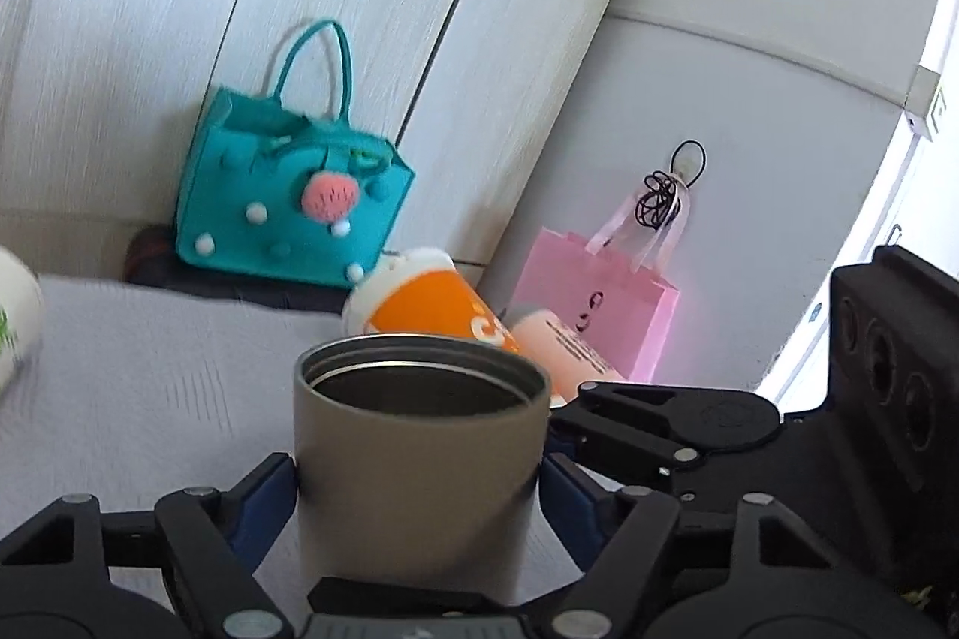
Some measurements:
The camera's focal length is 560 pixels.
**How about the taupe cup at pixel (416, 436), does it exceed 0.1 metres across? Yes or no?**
no

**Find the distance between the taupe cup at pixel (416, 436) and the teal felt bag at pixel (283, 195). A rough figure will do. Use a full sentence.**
The teal felt bag at pixel (283, 195) lies at a distance from the taupe cup at pixel (416, 436) of about 62 centimetres.

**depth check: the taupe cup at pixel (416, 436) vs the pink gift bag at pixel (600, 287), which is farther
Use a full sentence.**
Of the taupe cup at pixel (416, 436) and the pink gift bag at pixel (600, 287), the one farther from the camera is the pink gift bag.

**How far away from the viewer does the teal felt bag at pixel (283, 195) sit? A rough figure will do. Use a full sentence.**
The teal felt bag at pixel (283, 195) appears at a camera distance of 68 centimetres.

